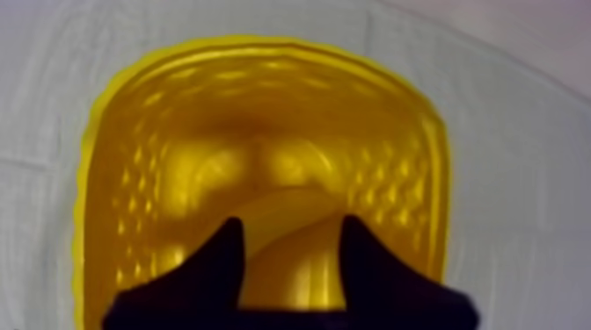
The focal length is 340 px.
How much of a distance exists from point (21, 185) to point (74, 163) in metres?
0.06

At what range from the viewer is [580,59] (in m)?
0.30

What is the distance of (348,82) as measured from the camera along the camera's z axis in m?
0.18

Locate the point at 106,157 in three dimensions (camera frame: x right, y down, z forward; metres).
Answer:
(-0.088, -0.004, 0.134)

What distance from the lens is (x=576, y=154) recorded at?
0.34 metres

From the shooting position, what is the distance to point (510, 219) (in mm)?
302

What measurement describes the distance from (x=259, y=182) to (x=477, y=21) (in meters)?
0.27

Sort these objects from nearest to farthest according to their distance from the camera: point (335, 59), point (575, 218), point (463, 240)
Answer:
1. point (335, 59)
2. point (463, 240)
3. point (575, 218)

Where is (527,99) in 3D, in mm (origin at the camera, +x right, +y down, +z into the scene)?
(253, -76, 325)

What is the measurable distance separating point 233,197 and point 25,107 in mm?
194

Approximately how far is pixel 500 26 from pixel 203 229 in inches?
13.50

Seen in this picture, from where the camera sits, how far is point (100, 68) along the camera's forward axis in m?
0.23

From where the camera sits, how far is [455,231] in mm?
284

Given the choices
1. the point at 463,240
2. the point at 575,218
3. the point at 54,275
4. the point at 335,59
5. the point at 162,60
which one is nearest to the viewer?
the point at 162,60

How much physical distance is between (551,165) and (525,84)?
0.329 feet

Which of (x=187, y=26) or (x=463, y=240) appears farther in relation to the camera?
(x=463, y=240)

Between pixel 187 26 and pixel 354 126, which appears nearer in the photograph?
pixel 354 126

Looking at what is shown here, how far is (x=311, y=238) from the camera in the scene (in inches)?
9.74

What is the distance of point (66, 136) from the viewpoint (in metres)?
0.22

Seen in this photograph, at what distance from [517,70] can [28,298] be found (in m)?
0.53

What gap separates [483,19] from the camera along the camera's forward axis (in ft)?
0.96

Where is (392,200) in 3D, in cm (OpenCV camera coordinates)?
(5.5, 2.2, 21.1)

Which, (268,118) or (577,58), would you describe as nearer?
(268,118)
